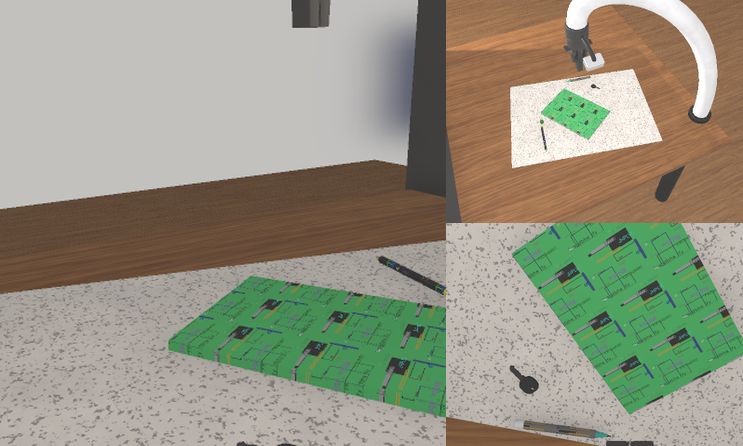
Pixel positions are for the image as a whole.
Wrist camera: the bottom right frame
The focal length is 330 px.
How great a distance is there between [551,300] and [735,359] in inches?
9.21

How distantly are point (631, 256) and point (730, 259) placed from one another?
0.359 ft

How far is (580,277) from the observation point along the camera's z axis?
35.5 cm

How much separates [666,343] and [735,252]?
4.94 inches

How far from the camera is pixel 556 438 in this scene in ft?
1.50

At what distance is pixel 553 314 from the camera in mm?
384

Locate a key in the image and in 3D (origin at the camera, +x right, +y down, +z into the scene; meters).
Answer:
(525,381), at (-0.086, 0.059, 0.417)

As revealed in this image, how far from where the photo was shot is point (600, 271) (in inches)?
13.88

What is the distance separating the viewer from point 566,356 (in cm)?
40.5

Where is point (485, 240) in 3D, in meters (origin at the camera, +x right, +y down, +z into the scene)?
(-0.118, -0.101, 0.353)

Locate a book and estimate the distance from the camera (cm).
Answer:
[633, 291], 36.0 cm

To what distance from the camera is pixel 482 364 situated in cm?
41.3

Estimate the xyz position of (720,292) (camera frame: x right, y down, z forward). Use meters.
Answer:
(0.143, -0.047, 0.367)

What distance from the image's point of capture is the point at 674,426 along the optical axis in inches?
17.38

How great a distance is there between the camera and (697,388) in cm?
41.7
